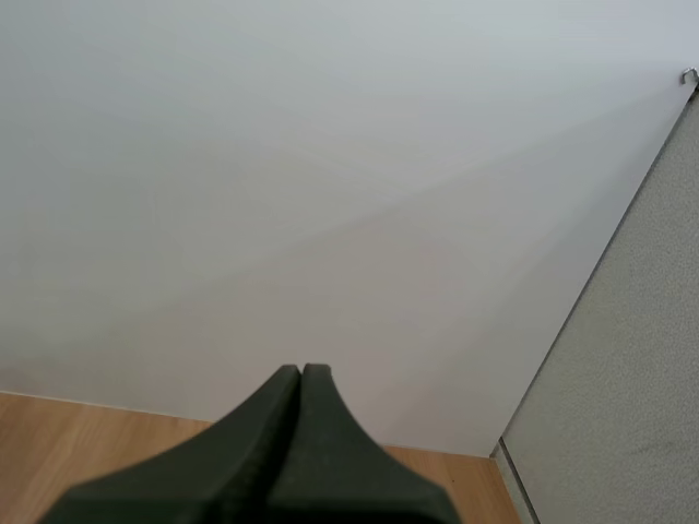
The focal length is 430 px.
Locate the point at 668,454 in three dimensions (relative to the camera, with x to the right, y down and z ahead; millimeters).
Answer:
(334, 199, 442)

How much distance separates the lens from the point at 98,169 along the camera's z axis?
473 mm

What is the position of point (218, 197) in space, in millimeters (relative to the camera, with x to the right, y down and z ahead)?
(-157, -82, 497)

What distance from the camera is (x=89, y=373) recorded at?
24.08 inches

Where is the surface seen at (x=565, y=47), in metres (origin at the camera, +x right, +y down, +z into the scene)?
(0.229, -0.236, 0.451)

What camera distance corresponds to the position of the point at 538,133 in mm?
491

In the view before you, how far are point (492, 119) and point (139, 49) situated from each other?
380mm

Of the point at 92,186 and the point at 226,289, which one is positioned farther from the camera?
the point at 226,289

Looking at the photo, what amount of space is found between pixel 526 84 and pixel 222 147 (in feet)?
1.132

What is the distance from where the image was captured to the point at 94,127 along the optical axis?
0.452 meters

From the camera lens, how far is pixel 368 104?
45.9 cm

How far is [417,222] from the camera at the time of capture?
0.529 metres

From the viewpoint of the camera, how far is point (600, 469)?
1.710 ft

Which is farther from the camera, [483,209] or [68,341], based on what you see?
[68,341]

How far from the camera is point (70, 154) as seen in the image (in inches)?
18.24

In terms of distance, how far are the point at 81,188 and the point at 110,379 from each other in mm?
294

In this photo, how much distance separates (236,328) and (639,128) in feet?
1.861

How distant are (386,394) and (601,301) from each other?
335 mm

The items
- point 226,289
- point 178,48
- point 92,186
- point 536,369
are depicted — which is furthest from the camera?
point 536,369

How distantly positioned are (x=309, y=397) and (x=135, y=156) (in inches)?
18.24

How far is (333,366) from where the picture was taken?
62.6 cm

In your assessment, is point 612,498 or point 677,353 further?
point 612,498

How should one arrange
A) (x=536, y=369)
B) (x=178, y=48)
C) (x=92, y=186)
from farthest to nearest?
(x=536, y=369), (x=92, y=186), (x=178, y=48)
